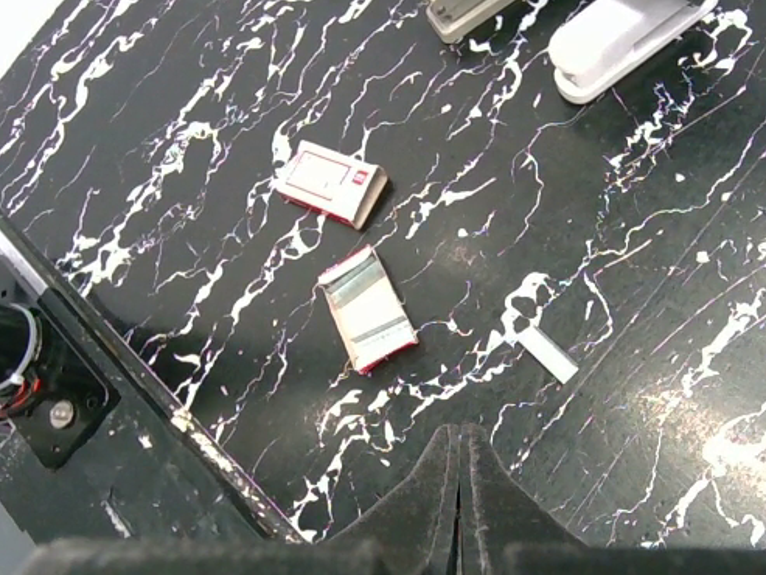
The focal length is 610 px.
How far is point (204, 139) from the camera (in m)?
0.450
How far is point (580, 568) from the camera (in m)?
0.033
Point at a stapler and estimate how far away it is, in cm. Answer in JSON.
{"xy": [640, 16], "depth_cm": 32.9}
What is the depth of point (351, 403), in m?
0.360
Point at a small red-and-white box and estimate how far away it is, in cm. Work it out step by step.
Location: (322, 179)
Edge pixels: (318, 209), (342, 154)
Size in pixels = sqrt((342 - 318)^2 + (209 - 154)^2) = 60 px
True size: about 4.0 cm
Depth = focal length * true size / size in pixels = 610 * 4.0 / 60 = 40.7 cm
